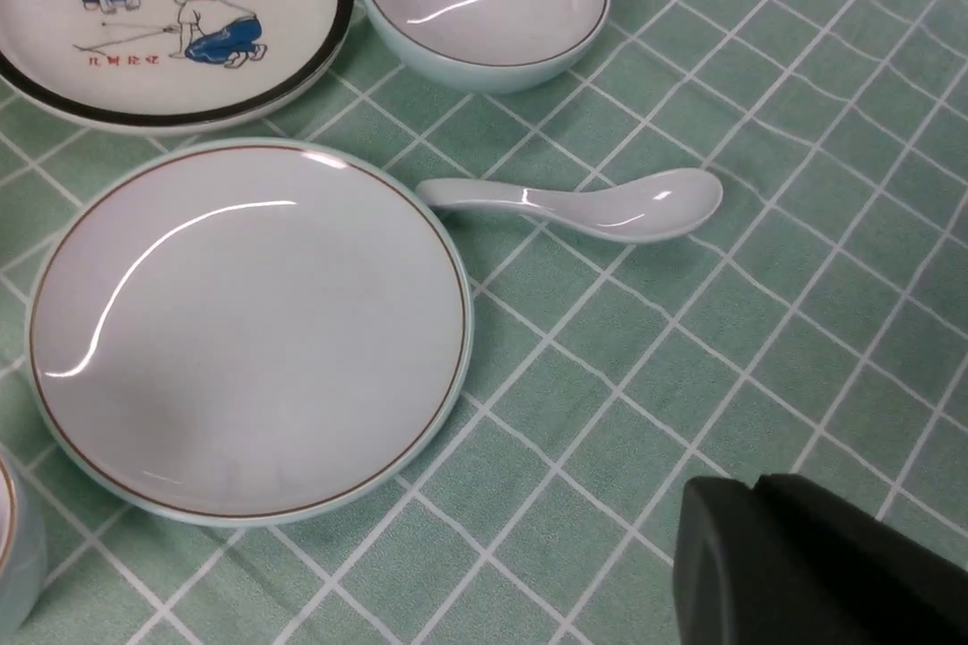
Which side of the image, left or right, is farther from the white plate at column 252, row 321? right
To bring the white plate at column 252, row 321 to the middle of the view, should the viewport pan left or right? left
